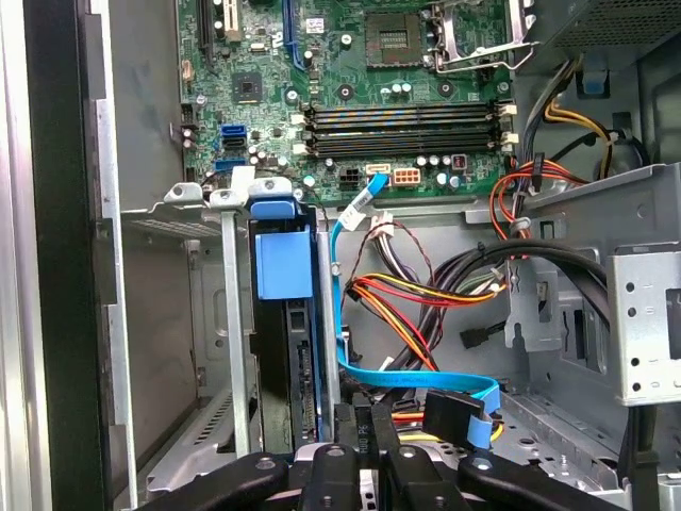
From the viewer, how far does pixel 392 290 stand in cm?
26.6

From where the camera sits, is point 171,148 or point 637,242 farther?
point 171,148

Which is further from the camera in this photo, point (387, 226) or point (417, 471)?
point (387, 226)

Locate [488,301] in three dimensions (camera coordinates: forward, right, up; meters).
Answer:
(0.323, 0.114, -0.031)

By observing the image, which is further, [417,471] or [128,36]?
[128,36]

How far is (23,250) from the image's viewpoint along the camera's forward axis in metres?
0.316

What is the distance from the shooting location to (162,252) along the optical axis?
0.850 ft

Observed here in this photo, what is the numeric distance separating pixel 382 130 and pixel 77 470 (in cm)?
26.1

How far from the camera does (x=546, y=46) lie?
0.280 metres

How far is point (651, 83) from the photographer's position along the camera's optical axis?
1.029ft

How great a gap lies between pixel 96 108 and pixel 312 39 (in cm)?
19.8

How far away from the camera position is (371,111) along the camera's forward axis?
303 millimetres

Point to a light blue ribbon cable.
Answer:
(426, 378)

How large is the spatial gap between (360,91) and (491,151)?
0.348 ft

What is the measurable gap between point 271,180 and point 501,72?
23.3 centimetres

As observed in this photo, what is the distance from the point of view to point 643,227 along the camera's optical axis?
7.59 inches

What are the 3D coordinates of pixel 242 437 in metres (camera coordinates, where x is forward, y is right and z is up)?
(0.167, -0.039, -0.070)

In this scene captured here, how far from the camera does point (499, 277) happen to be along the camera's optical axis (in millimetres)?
280
